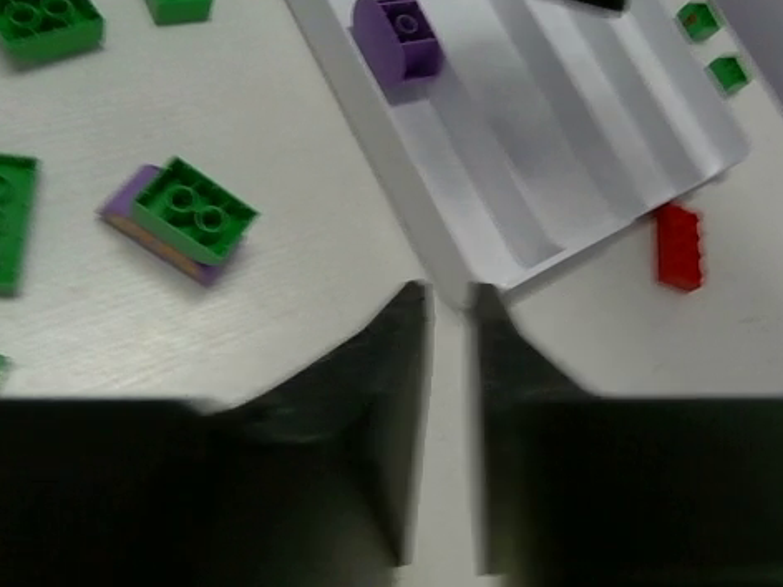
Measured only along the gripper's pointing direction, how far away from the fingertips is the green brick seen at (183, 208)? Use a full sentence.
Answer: Along the tool axis, the green brick seen at (183, 208) sits beyond the tool tip by 12cm.
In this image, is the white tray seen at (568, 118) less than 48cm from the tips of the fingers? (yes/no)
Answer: Yes
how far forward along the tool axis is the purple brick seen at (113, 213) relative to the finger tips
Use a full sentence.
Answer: The forward distance from the fingertips along the gripper's pointing direction to the purple brick seen at (113, 213) is 12cm.
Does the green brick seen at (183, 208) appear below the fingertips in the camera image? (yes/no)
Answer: No.
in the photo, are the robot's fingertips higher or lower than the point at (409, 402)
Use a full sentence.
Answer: In the photo, the robot's fingertips appear higher than the point at (409, 402).
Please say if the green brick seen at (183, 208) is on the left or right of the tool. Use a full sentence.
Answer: For alignment with the green brick seen at (183, 208), the direction of travel is left.
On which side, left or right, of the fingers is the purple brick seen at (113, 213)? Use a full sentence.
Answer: With the gripper as reference, the purple brick seen at (113, 213) sits to the left.
